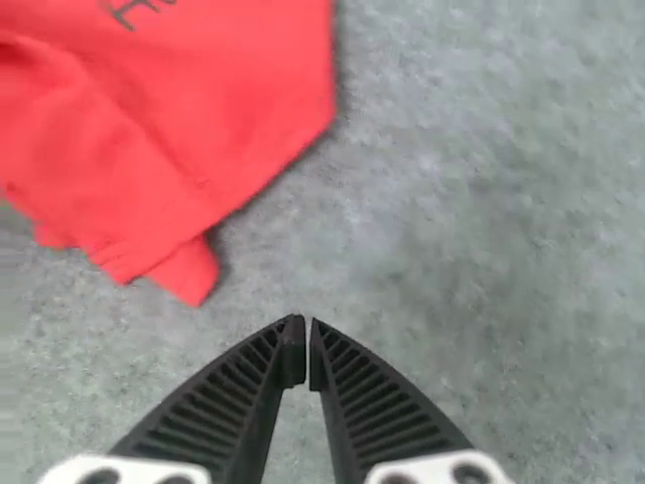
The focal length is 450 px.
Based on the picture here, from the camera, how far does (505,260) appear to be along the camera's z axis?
0.746 feet

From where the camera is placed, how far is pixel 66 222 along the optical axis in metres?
0.20

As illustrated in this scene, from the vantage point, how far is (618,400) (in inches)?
9.32

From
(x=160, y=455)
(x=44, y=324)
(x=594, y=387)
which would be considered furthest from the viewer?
(x=594, y=387)

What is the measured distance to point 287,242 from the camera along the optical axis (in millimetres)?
212

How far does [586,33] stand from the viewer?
0.24m

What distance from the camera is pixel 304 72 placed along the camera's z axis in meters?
0.21

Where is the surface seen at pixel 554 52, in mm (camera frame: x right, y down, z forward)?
(115, -98, 236)

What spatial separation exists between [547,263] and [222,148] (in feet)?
0.56

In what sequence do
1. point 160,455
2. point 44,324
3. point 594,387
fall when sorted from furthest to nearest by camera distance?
point 594,387
point 44,324
point 160,455

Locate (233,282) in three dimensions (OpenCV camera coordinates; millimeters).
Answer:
(-45, 19, 208)

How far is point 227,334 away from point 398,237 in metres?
0.09

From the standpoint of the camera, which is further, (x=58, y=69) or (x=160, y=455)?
(x=58, y=69)

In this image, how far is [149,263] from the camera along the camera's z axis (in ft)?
0.67

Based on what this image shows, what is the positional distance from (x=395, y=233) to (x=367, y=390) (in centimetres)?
12.7

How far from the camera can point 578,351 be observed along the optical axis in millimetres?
233

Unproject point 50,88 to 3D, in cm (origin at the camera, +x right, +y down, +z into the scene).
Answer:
(-12.3, -6.7, 19.9)

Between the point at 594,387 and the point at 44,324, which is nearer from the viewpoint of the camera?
the point at 44,324

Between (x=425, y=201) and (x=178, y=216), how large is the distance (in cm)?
11.6

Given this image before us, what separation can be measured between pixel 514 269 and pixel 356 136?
103 millimetres

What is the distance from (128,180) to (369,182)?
0.11m

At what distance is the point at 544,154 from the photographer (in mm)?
233
